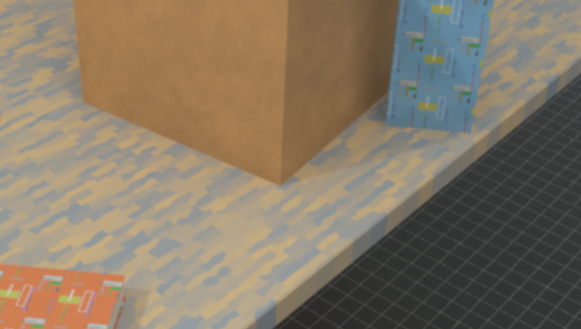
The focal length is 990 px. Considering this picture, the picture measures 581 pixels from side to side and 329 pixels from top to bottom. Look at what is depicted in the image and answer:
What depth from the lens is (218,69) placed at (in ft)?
3.137

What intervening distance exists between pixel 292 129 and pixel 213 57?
4.00 inches

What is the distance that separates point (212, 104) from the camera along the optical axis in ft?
3.226

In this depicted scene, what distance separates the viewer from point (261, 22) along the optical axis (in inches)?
35.35

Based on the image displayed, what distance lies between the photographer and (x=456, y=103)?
1057mm

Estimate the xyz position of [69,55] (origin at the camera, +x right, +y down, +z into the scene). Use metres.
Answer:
(-0.261, -0.128, 1.178)

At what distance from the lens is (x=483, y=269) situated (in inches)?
76.09

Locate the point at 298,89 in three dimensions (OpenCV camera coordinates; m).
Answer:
(0.008, -0.071, 0.945)

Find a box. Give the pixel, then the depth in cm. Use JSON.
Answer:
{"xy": [439, 44], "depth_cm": 102.0}

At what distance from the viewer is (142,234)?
0.916m

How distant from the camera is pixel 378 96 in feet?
3.679

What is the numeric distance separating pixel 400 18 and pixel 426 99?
3.92 inches

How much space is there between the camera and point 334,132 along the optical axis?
1.052 metres
